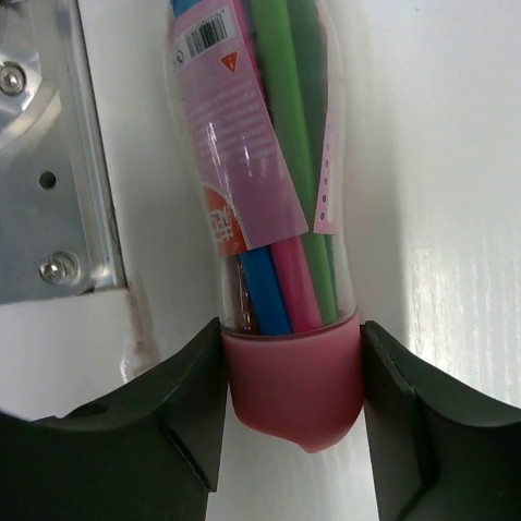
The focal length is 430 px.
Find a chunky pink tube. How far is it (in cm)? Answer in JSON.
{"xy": [297, 387], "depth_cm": 11.4}
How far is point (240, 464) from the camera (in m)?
0.161
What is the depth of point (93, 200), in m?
0.147
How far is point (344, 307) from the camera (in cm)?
12.6
